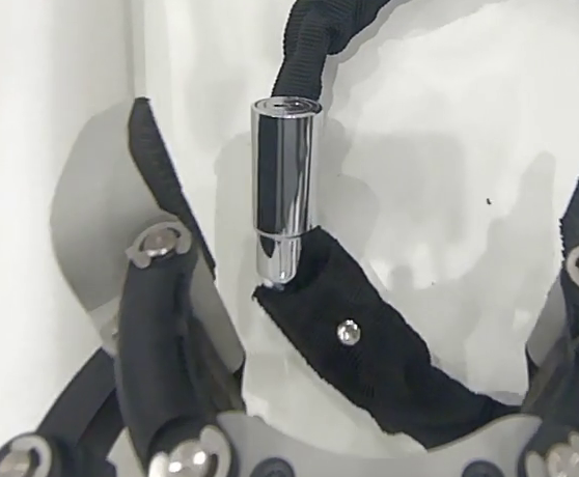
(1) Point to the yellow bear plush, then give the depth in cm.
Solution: I can't see the yellow bear plush here.
(2) At which pixel can you see the lock, and how far away, in cm?
Solution: x=285, y=190, 13.1 cm
